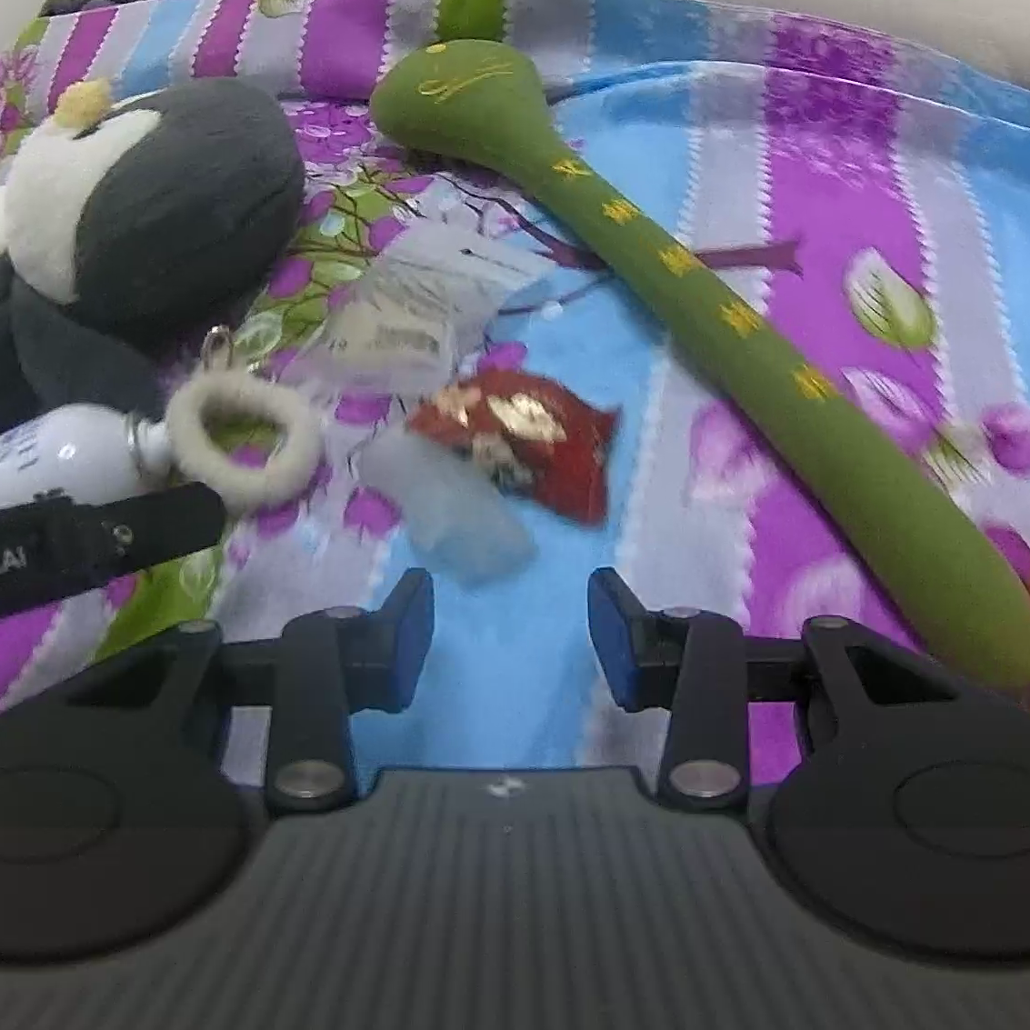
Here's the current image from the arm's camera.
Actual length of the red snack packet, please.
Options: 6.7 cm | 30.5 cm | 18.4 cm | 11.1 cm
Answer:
6.7 cm
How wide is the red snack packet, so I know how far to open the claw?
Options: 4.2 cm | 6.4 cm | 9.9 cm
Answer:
4.2 cm
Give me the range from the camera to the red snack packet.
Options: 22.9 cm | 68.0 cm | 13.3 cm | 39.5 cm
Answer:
22.9 cm
